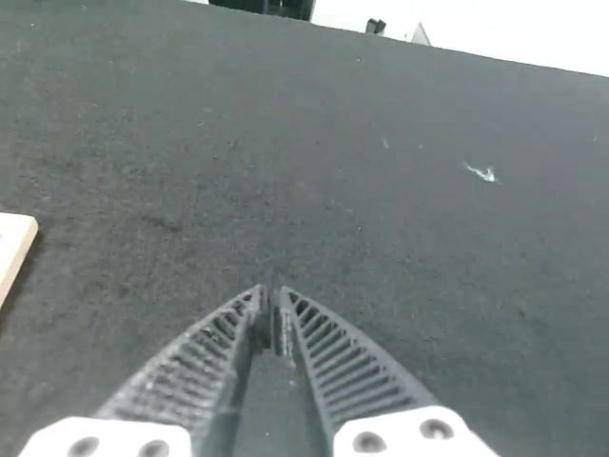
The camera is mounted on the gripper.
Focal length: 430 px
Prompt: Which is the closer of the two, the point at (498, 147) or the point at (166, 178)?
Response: the point at (166, 178)

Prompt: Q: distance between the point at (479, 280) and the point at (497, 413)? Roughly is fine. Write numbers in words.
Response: sixty-eight millimetres

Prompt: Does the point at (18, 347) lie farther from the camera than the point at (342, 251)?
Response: nope

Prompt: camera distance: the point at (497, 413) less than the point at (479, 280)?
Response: yep

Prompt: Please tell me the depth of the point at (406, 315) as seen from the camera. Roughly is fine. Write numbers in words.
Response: two hundred fourteen millimetres

